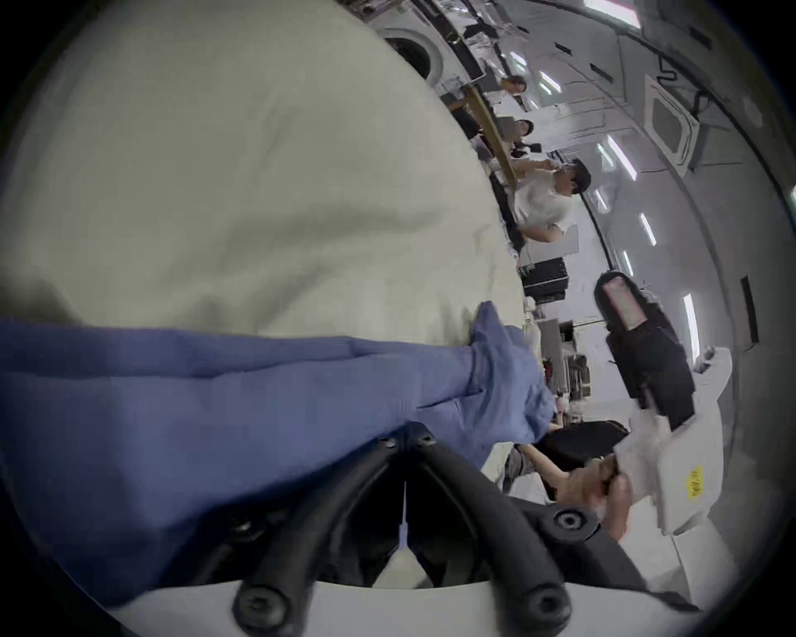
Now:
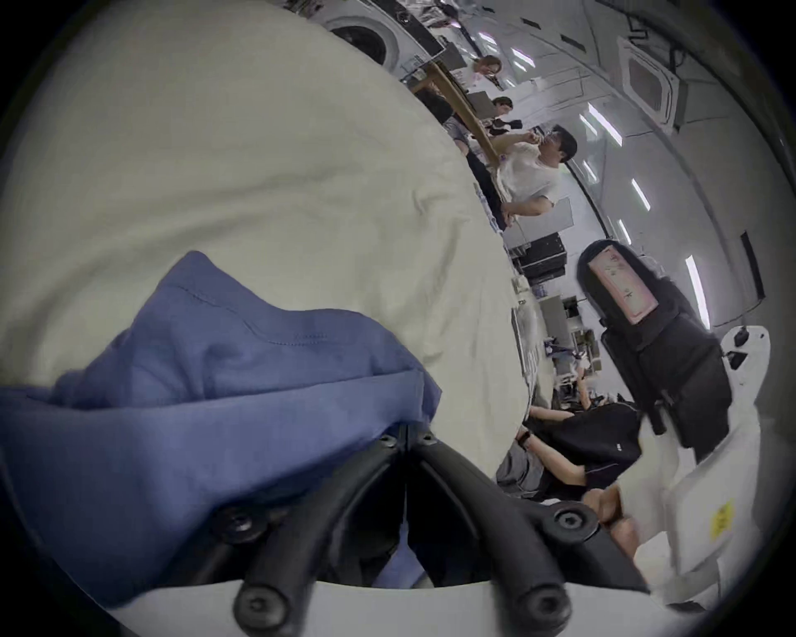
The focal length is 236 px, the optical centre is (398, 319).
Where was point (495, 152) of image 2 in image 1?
[515, 176]
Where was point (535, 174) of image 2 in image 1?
[550, 202]
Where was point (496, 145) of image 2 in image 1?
[516, 168]
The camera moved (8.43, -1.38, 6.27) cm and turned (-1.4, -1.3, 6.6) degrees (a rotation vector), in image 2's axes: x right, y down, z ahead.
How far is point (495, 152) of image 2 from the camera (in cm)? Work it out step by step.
In image 1: (515, 176)
Lens distortion: too large to triangulate
Estimated depth ≈ 129.7 cm
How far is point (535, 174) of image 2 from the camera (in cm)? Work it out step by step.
In image 1: (550, 202)
Lens distortion: too large to triangulate
Estimated depth ≈ 115.1 cm
